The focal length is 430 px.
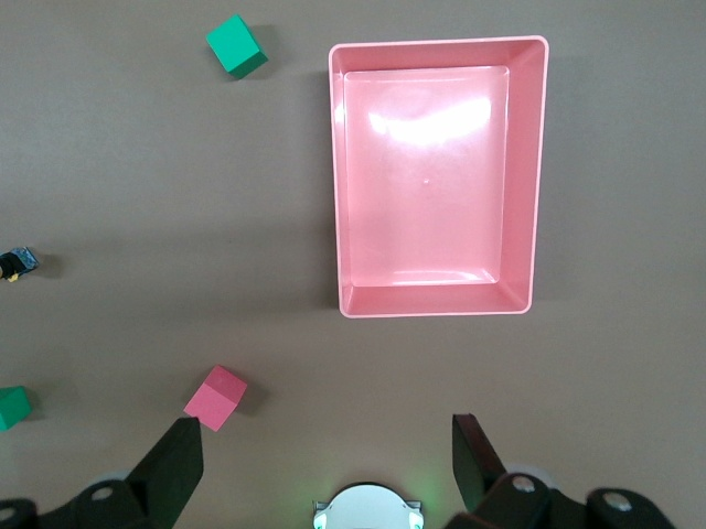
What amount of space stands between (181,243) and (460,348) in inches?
17.67

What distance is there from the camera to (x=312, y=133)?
1.909 feet

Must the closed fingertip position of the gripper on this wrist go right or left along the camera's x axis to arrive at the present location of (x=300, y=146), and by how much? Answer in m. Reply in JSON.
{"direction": "left", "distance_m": 0.064}

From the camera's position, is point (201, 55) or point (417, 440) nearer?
point (201, 55)

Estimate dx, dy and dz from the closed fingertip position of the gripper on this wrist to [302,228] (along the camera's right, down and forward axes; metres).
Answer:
(-0.065, -0.114, 0.452)

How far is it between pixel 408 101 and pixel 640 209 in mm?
358

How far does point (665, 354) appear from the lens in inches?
25.47

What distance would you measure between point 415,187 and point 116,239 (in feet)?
1.459

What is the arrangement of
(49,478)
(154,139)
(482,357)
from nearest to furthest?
(154,139)
(482,357)
(49,478)

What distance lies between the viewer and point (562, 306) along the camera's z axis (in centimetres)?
63.3

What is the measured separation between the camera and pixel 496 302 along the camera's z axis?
0.565 m

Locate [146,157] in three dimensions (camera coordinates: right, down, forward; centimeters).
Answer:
(-29.4, -15.4, 59.6)

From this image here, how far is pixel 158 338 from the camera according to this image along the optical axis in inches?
26.33

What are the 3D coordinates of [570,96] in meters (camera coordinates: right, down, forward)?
(0.284, -0.224, 0.558)

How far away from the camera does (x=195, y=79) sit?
568 mm

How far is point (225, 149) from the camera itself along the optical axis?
59.1 centimetres

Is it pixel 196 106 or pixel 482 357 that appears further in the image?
pixel 482 357

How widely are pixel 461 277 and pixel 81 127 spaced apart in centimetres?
57.8

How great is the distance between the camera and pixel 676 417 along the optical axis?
0.675 meters

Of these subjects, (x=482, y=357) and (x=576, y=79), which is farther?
(x=482, y=357)

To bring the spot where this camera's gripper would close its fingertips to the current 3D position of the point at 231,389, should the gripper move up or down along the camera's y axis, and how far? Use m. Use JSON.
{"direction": "down", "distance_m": 0.129}

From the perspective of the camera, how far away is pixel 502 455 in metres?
0.704

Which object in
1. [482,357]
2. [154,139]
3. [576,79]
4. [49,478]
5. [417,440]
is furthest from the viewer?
[49,478]

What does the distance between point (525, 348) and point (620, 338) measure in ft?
0.469

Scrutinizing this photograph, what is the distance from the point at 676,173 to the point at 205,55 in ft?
2.150

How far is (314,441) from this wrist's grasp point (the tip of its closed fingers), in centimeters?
59.4

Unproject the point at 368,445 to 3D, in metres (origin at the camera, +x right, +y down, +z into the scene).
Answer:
(0.023, 0.298, 0.706)
